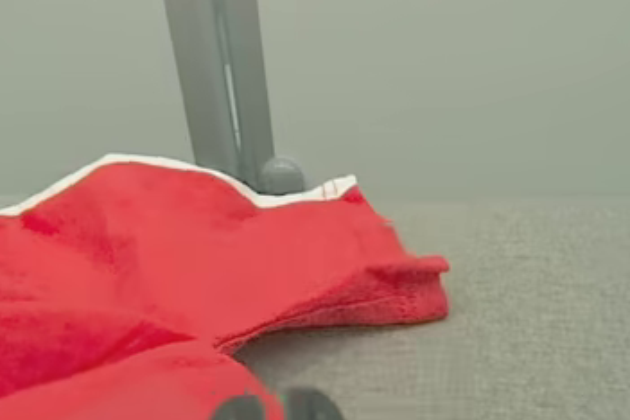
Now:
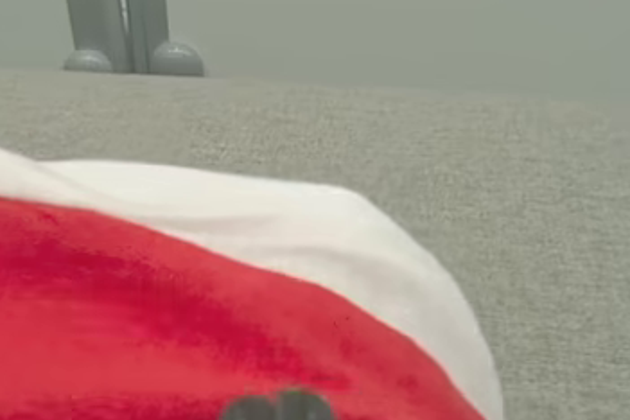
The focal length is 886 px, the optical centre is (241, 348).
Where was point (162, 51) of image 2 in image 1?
[269, 166]
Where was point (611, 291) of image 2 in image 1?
[557, 352]
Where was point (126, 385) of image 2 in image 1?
[164, 404]
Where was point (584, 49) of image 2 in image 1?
out of view
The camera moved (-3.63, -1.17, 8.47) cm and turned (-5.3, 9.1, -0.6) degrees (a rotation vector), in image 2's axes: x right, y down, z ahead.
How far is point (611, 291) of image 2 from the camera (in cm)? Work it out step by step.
Same point in image 1: (557, 352)
Lens distortion: small
Corrected for the turn = (557, 352) rotated by (5.3, -9.1, 0.6) degrees = (407, 274)
Parallax in x = 407 - 611 = -204 px
Pixels from centre = 407 - 241 = 166 px
Depth = (focal length * move right - pixels from centre * move ahead) / parallax = (886 * (-3.63) - 166 * 8.47) / (-204) = (-3216.18 - 1406.02) / (-204) = -4622.2 / (-204) = 22.7 cm
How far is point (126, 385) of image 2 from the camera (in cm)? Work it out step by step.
Same point in image 1: (164, 404)
Lens distortion: small
Corrected for the turn = (164, 404) rotated by (5.3, -9.1, 0.6) degrees = (19, 321)
Parallax in x = 19 - 126 = -107 px
Pixels from centre = 19 - 241 = -222 px
Depth = (focal length * move right - pixels from centre * move ahead) / parallax = (886 * (-3.63) - (-222) * 8.47) / (-107) = (-3216.18 - (-1880.34)) / (-107) = -1335.84 / (-107) = 12.5 cm
